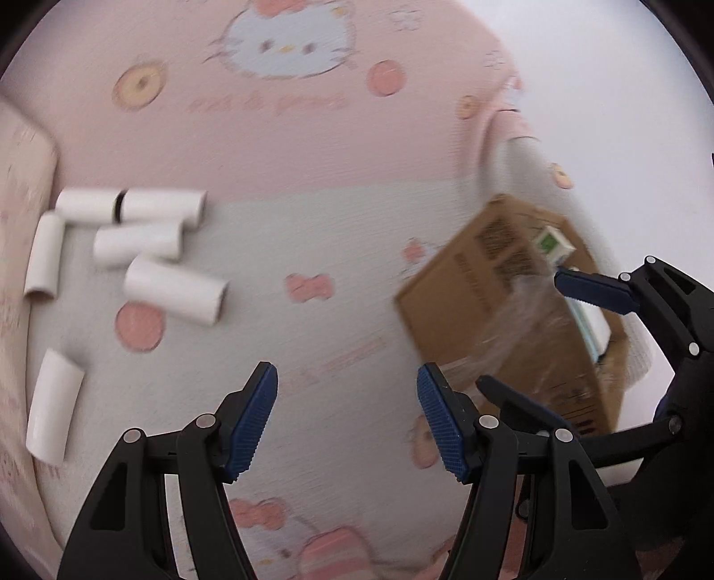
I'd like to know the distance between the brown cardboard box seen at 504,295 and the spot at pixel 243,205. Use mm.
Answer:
about 329 mm
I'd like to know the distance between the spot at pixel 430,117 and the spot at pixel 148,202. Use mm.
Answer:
about 468 mm
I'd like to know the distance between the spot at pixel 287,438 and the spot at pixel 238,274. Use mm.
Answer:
about 183 mm
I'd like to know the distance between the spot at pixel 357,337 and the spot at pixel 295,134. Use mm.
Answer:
about 287 mm
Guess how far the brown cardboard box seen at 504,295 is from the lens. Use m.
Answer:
about 0.225 m
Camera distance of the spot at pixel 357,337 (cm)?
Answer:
about 31.8 cm
